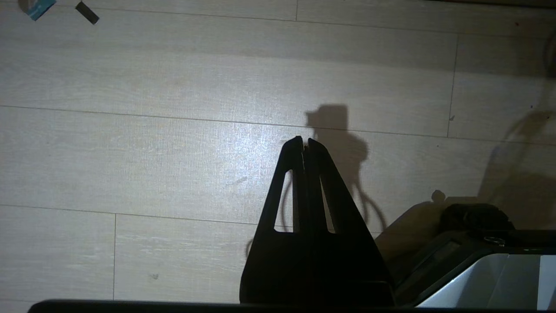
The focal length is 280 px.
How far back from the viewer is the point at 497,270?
309 millimetres

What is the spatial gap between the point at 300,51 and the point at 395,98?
0.663ft

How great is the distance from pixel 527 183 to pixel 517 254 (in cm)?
33.6

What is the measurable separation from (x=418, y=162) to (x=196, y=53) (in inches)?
18.74

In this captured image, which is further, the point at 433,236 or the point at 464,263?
the point at 433,236

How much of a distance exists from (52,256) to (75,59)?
0.403 meters

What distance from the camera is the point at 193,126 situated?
55.0cm

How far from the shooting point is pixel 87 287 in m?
0.580

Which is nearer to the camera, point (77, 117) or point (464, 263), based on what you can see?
point (464, 263)

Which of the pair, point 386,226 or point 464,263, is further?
point 386,226

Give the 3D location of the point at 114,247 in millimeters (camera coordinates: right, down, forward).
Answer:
(-337, 182, 573)

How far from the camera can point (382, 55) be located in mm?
534

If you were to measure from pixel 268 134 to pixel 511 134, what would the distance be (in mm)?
471

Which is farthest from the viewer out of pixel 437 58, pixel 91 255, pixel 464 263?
pixel 91 255

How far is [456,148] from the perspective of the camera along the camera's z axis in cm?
54.7

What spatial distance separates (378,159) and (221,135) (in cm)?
30.9

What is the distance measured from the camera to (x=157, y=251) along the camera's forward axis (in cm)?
57.1

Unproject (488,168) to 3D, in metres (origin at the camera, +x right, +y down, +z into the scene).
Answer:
(0.410, 0.021, 0.549)

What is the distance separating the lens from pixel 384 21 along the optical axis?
528 millimetres

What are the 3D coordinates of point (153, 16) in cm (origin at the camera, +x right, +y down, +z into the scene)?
(-23.7, -26.8, 53.3)

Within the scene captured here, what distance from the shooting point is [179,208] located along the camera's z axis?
56.3 centimetres

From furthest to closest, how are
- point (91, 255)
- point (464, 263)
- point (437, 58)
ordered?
point (91, 255), point (437, 58), point (464, 263)

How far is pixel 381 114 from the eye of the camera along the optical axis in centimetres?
54.4
